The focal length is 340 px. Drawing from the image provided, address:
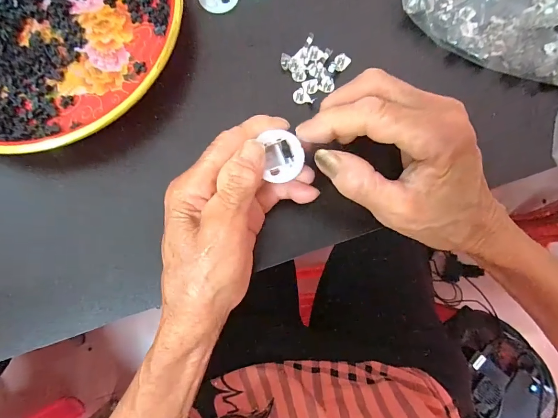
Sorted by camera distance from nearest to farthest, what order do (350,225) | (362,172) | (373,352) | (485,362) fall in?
(362,172)
(350,225)
(373,352)
(485,362)

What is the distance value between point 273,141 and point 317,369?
0.25m

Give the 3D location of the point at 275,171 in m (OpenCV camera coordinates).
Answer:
(-0.002, -0.023, 0.206)

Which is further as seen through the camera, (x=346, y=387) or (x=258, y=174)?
(x=346, y=387)

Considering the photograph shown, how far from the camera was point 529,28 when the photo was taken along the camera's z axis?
266 mm

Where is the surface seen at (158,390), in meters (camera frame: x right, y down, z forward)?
(-0.075, 0.113, 0.208)

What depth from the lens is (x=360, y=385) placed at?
1.068 ft

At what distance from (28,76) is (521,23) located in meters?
0.39

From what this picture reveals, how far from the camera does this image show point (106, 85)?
0.26m

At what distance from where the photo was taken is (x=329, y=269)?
51.6 centimetres

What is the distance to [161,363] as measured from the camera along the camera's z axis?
20.0 centimetres

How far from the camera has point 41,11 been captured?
26.2 centimetres

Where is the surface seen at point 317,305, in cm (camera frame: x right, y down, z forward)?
(5.8, 14.7, 50.8)

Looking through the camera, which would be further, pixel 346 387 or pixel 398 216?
pixel 346 387

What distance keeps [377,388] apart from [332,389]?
0.05 m

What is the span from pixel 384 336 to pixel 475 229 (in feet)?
1.16

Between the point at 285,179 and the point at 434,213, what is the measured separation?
0.285ft

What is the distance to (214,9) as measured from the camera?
27.4cm

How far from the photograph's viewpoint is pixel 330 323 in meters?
0.51

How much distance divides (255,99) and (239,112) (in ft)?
0.07

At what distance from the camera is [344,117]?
18.1 centimetres

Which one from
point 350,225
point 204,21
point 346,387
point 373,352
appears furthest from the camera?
point 373,352
